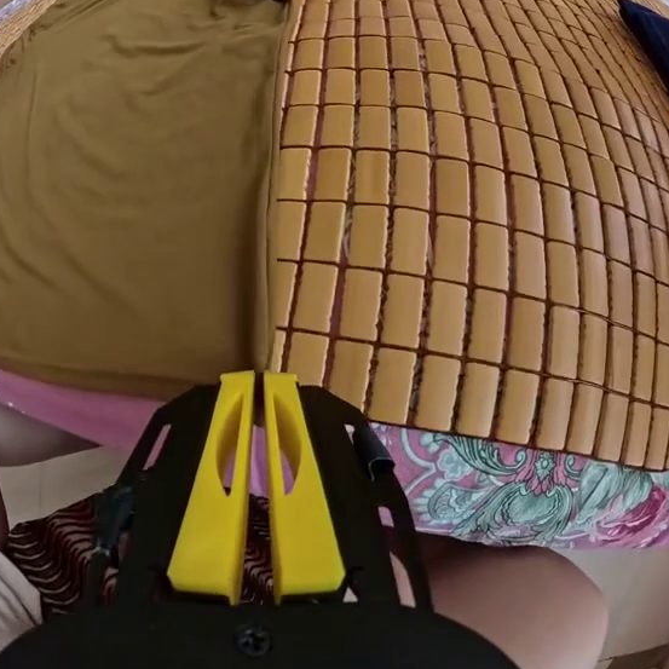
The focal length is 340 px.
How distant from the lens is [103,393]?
0.630 ft

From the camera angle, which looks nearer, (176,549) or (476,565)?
(176,549)

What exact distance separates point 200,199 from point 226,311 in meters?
0.080

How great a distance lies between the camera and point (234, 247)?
194 mm

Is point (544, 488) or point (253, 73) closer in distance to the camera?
point (544, 488)

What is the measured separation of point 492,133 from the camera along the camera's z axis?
0.652ft

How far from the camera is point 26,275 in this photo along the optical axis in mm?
198

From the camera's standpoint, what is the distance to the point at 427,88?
207 mm

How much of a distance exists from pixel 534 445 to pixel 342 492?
151 mm

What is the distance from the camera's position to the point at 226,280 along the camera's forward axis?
19.1cm

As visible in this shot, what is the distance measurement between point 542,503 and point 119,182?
0.359 metres

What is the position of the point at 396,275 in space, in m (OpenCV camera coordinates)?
(0.034, -0.032, 0.188)

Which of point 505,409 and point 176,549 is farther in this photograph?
point 505,409

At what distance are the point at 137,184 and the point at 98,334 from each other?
0.113m

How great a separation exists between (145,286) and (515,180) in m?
0.244

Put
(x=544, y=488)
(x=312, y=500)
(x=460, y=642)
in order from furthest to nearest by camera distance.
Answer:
1. (x=544, y=488)
2. (x=312, y=500)
3. (x=460, y=642)

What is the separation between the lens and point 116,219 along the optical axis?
20.2 cm

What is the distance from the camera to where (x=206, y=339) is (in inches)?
7.35

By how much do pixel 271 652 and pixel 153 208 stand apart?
0.242 meters

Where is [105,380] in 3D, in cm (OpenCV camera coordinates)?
(-14.9, 2.8, 18.7)

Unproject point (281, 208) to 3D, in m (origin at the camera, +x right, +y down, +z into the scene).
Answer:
(-0.029, -0.076, 0.198)

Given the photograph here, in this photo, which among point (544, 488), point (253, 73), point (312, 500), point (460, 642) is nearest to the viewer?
point (460, 642)

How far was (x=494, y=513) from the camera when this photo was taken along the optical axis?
0.598 feet
